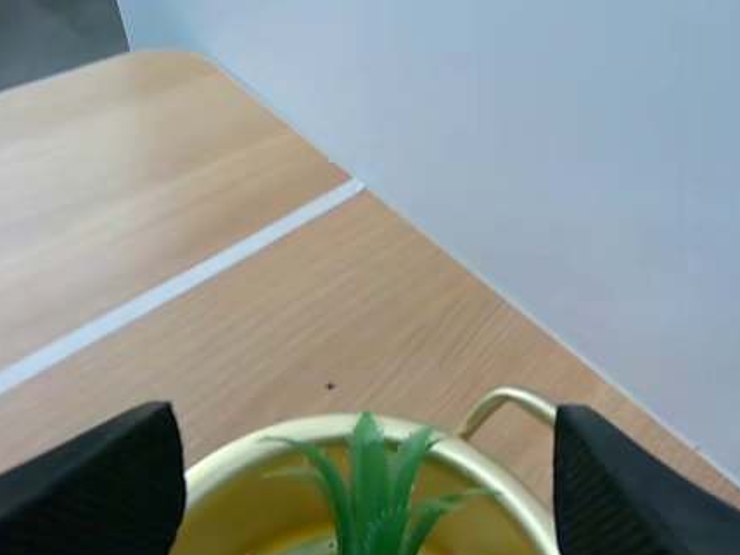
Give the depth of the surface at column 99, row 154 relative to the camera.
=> 0.457 metres.
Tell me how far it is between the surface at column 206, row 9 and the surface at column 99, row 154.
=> 0.140 metres.
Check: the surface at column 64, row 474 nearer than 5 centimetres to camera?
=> No.
